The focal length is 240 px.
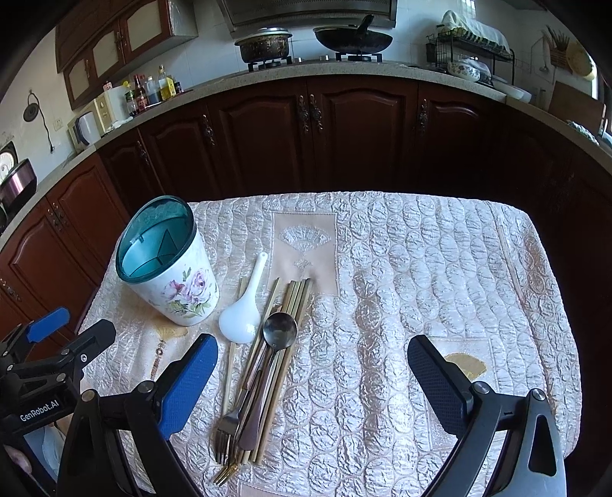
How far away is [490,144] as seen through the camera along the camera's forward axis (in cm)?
64.7

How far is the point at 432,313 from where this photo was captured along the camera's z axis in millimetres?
265

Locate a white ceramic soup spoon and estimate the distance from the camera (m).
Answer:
[243,305], 0.302 m

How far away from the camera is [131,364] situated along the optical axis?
0.814 feet

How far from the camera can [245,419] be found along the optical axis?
0.206 metres

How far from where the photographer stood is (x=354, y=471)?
16.3 centimetres

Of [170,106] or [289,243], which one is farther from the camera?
[170,106]

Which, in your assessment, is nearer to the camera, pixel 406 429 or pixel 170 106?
pixel 406 429

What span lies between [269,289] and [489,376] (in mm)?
310

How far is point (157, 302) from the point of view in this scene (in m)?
0.239

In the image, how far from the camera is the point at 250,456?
18.1cm

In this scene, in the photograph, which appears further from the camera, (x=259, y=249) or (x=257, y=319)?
(x=259, y=249)

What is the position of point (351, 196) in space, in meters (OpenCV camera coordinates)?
(0.068, -0.118, 0.353)

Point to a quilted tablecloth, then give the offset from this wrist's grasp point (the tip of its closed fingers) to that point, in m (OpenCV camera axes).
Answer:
(420, 267), offset (0.159, -0.043, 0.181)

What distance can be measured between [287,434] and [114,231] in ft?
4.844

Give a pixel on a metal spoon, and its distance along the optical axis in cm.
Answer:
[279, 333], 25.6 cm

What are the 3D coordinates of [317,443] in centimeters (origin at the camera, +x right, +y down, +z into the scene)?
(0.9, 16.8, 18.7)

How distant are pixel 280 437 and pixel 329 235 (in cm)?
27.8

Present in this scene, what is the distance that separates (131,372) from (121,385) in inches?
1.13

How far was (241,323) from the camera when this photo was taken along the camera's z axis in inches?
11.25
